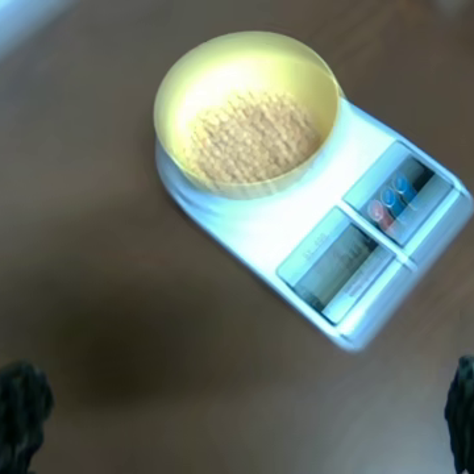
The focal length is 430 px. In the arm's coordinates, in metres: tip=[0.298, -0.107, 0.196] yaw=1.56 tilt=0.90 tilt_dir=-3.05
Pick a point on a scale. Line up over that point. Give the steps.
Scale: pixel (341, 238)
Spot straight below the gripper: (285, 421)
Offset right in the picture ≈ 0.041 m
Offset up in the picture ≈ 0.116 m
Picture right, in the arm's axes = (cos(yaw), sin(yaw)) = (cos(1.56), sin(1.56)) = (0.011, 1.000)
Picture up, in the arm's axes = (-sin(yaw), cos(yaw)) = (-1.000, 0.011)
Move = offset right · picture right + offset up · picture up = 0.041 · (0.011, 1.000) + 0.116 · (-1.000, 0.011) = (-0.116, 0.042) m
New position = tip + move = (0.298, -0.107) + (-0.116, 0.042) = (0.182, -0.065) m
Distance to move = √((-0.116)² + 0.042²) = 0.123 m
Already lined up (within 0.02 m)? 0.123 ≥ 0.02, so no
